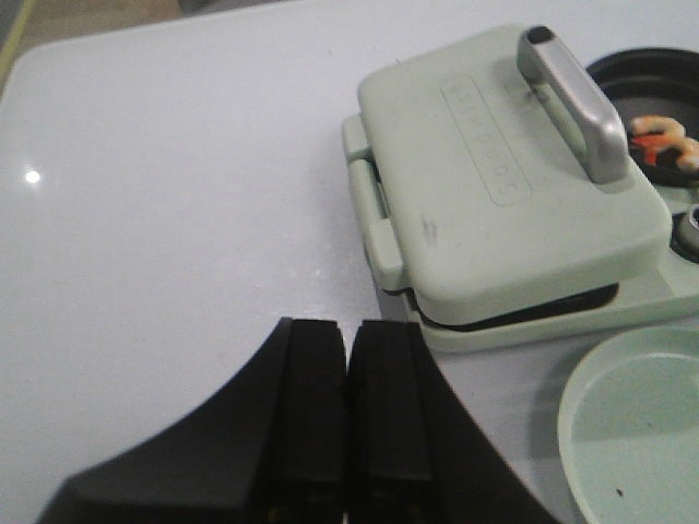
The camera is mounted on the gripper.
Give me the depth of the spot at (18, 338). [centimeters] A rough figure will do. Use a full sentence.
From the lens, the spot at (18, 338) is about 46 cm away.
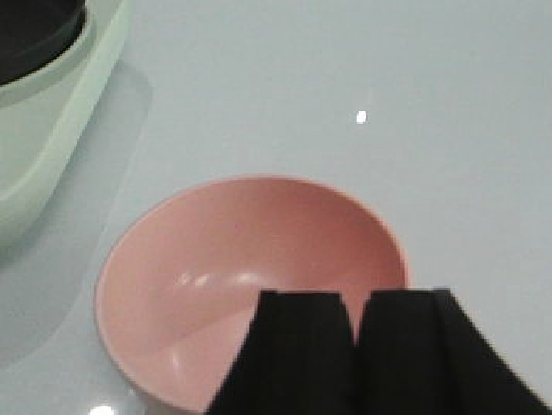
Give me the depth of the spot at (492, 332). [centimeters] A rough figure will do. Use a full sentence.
From the lens, the spot at (492, 332) is about 39 cm away.
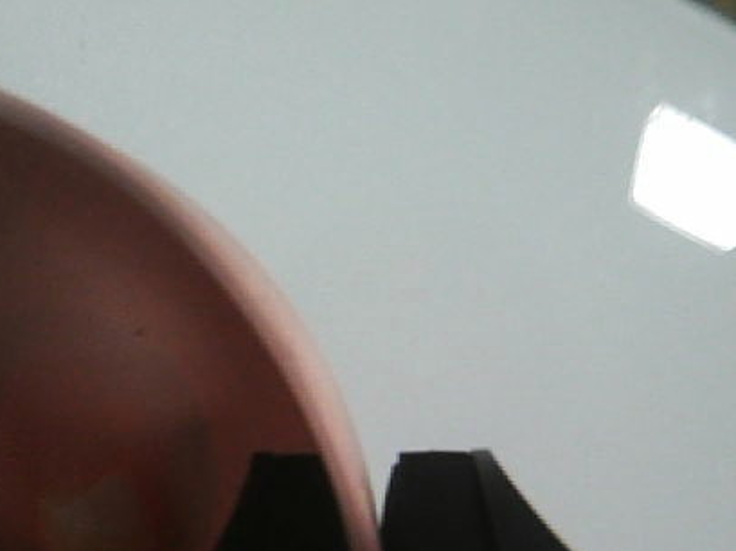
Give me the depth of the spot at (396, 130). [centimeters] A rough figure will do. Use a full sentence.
From the lens, the spot at (396, 130) is about 52 cm away.
